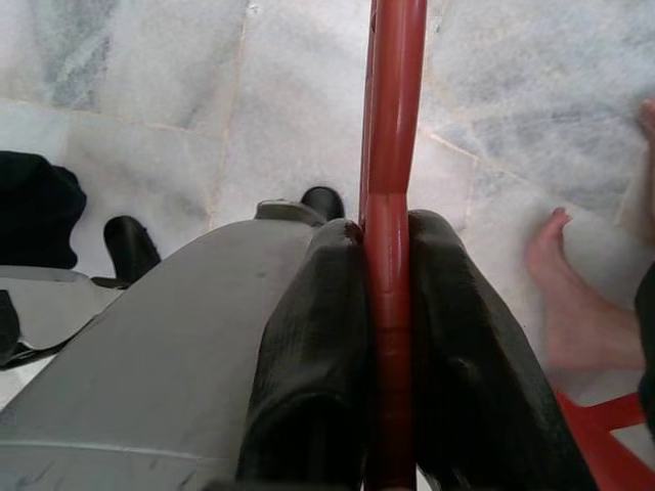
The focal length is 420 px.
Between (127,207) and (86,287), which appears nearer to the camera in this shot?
(86,287)

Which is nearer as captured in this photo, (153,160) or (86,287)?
(86,287)

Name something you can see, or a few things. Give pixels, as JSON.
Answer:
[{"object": "red plastic hanger", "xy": [388, 153]}]

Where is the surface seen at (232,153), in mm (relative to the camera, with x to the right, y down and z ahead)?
(-143, -130, 609)

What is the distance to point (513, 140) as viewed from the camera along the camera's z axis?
570 millimetres

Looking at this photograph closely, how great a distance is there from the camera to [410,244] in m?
0.076

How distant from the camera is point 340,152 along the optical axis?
60.1cm

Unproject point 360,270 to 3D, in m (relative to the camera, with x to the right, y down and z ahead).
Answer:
(0.005, 0.005, 0.071)

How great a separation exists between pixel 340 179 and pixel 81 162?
40.0cm

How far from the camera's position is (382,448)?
0.064m

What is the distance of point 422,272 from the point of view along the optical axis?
0.227 feet

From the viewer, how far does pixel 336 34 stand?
1.902ft

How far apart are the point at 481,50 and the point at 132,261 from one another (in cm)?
60.1

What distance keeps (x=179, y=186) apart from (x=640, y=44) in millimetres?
690

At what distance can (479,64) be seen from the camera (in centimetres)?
58.3

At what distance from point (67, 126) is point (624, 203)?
82.3 cm

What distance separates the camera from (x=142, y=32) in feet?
1.960
